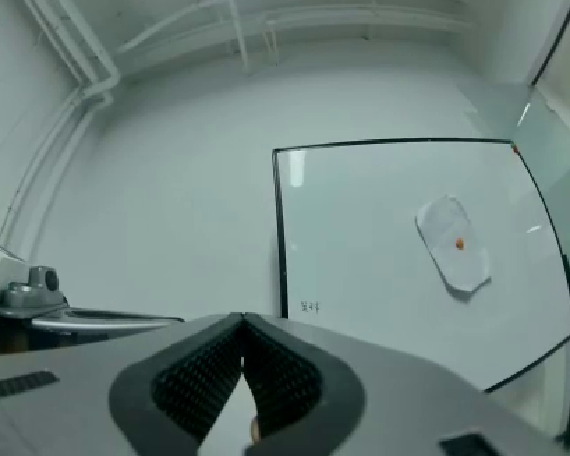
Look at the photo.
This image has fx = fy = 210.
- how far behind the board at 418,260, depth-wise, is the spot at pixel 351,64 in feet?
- 3.3 feet
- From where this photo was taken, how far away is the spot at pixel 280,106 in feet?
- 4.5 feet
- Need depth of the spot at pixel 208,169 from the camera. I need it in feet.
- 3.9 feet
